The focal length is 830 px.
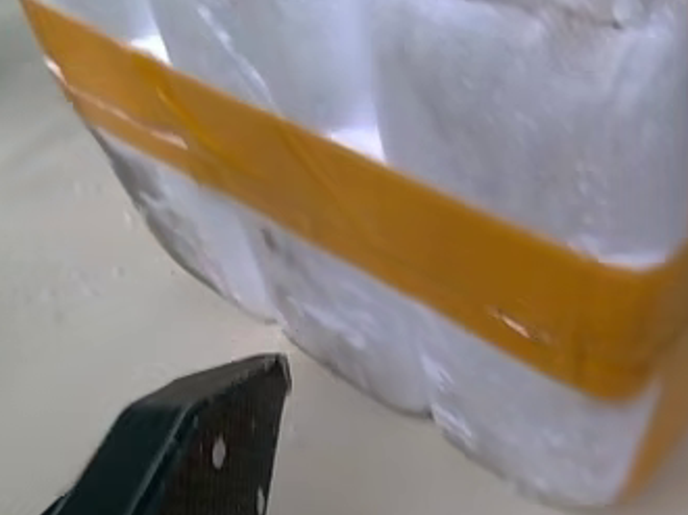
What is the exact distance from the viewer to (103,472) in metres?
0.070

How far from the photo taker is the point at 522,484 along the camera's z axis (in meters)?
0.273

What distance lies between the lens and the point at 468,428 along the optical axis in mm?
271

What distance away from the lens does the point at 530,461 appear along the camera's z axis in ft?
0.838

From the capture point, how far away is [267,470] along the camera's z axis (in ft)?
0.316

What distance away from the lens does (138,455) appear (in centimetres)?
7.2
